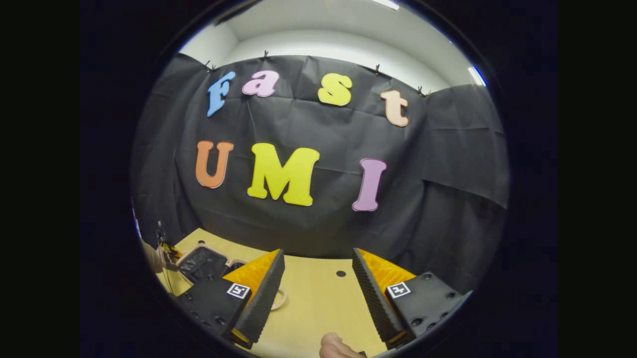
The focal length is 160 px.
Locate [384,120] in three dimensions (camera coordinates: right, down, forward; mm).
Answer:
(400, -496, 819)

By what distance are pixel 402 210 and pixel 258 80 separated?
4.214 feet

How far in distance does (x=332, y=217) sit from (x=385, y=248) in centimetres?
46.2

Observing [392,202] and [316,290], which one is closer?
[316,290]

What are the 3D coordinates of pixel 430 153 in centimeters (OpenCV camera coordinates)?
(76.7, -31.4, 88.8)

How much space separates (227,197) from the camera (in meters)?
0.847

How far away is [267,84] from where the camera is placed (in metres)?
0.728

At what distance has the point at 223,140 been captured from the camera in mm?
784

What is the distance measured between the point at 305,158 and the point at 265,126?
0.302 metres

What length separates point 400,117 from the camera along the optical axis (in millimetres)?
820

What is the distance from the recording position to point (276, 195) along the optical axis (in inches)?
33.22

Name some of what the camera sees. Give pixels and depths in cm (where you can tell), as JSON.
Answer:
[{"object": "pale wooden table", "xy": [318, 298], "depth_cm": 57.1}, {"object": "bright ceiling light", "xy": [477, 75]}, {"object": "white wall", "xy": [323, 42]}]

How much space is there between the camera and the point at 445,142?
30.08 inches

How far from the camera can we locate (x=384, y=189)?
2.968 feet

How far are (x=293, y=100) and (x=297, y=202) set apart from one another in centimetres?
65.4

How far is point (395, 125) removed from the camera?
82.7cm

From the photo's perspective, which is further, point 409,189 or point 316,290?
point 409,189
